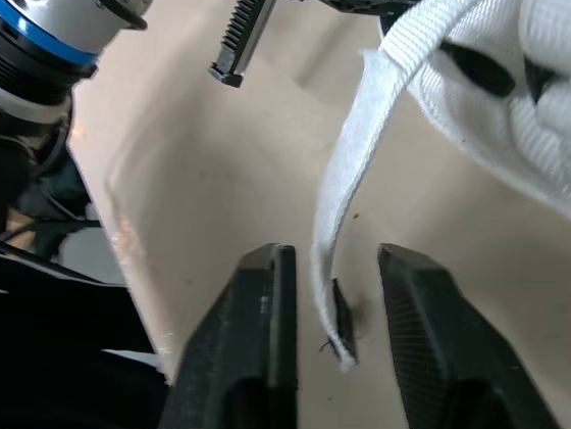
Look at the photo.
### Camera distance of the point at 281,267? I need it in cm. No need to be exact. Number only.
8

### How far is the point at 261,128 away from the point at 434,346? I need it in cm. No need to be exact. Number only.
17

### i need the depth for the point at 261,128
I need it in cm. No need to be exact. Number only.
22

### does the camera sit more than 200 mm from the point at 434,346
no

